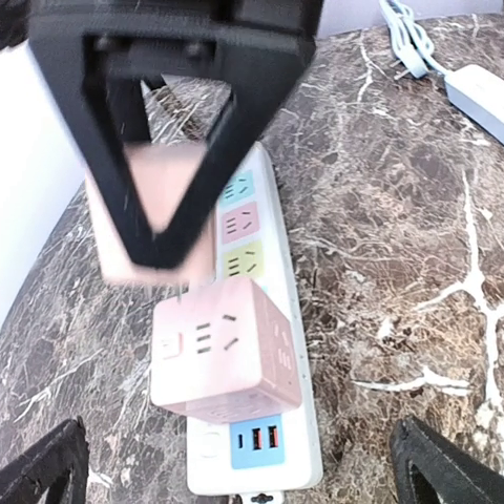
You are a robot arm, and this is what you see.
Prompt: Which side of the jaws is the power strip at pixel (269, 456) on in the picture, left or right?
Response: Right

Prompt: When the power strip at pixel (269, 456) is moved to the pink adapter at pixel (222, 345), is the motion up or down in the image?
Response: Up

